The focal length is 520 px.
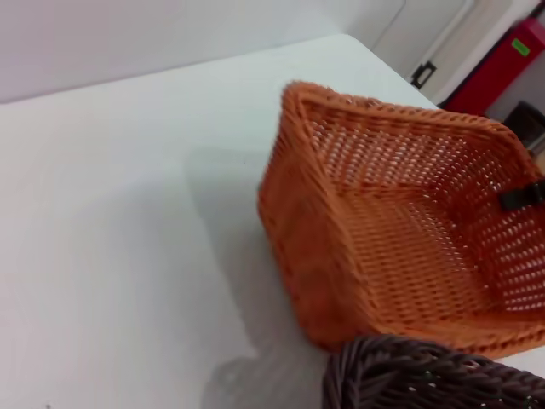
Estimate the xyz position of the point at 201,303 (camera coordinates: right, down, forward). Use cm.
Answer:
(-4.9, 7.3, 38.9)

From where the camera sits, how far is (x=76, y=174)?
1.341ft

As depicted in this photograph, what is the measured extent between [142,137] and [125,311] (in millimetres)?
181

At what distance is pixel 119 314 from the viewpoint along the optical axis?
13.83 inches

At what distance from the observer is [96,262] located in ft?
1.21

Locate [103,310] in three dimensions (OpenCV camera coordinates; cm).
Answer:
(-10.9, 6.9, 34.7)

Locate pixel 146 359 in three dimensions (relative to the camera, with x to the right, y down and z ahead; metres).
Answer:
(-0.079, 0.099, 0.340)

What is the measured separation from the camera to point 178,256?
40.7cm

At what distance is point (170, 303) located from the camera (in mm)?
376

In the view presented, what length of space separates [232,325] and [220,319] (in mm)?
11

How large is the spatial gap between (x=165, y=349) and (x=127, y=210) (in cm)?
12.0

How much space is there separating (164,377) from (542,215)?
0.39 metres

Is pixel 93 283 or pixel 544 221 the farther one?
pixel 544 221

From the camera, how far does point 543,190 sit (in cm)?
49.9

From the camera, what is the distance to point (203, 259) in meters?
0.42

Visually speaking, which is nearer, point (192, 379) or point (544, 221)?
point (192, 379)

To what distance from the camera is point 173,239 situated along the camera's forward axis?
1.363 feet

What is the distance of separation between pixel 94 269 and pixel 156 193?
0.10 m

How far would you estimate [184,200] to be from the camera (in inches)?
17.67

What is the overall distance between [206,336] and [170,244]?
0.08m
